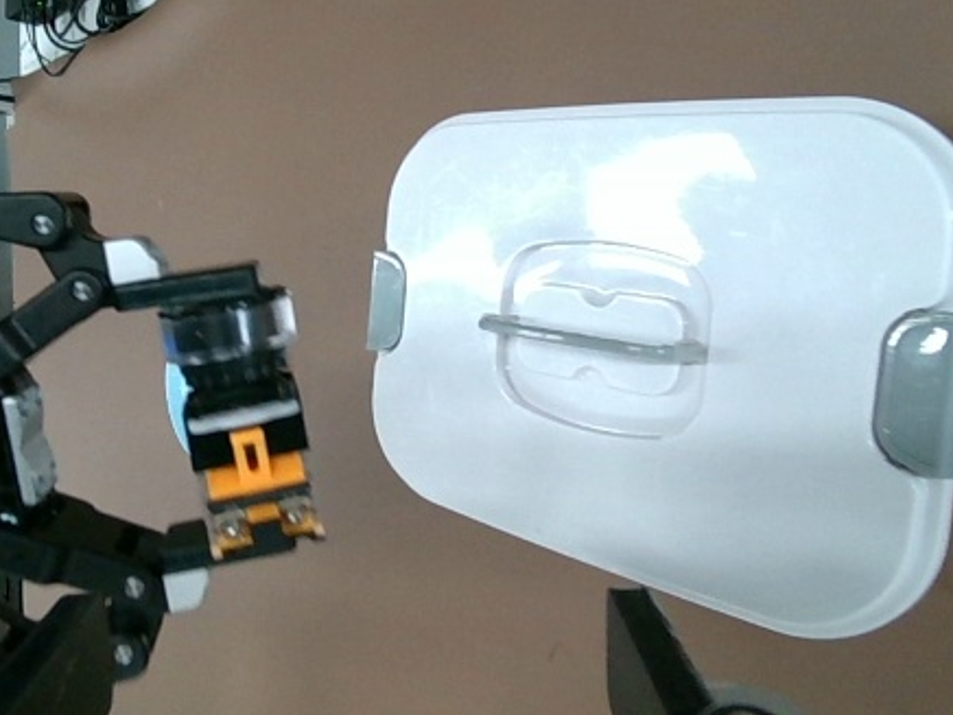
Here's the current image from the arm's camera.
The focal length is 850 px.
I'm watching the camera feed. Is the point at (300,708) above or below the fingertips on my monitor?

below

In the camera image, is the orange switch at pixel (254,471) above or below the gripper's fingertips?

above

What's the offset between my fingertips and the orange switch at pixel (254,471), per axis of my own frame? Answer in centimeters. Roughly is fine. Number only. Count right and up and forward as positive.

-3, 2, 4

